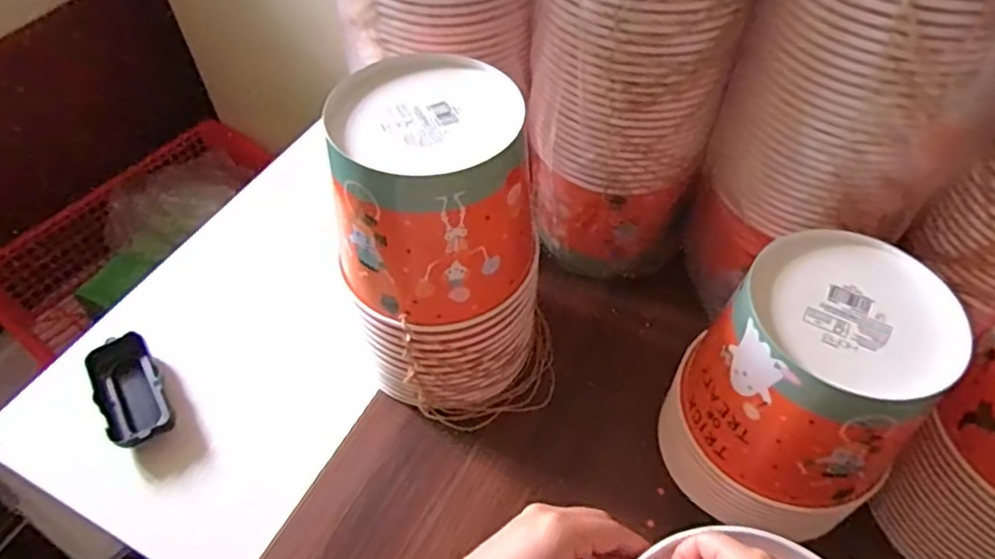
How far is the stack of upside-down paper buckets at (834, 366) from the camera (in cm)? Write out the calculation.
Edge pixels: (906, 252), (712, 516)
Real span ≈ 23.9 cm
Apparent span = √((906 - 712)² + (516 - 252)²) = 328 px
Focal length ≈ 650 px
Distance from the camera = focal length × real span / apparent span = 650 × 23.9 / 328 = 47.4 cm
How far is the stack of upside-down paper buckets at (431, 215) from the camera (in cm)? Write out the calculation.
Edge pixels: (415, 55), (449, 419)
Real span ≈ 29.6 cm
Apparent span = √((449 - 415)² + (419 - 55)²) = 366 px
Distance from the camera = focal length × real span / apparent span = 650 × 29.6 / 366 = 52.6 cm
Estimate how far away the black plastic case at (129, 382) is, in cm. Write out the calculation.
Edge pixels: (109, 339), (146, 441)
Real span ≈ 9.3 cm
Apparent span = √((146 - 109)² + (441 - 339)²) = 109 px
Distance from the camera = focal length × real span / apparent span = 650 × 9.3 / 109 = 55.5 cm
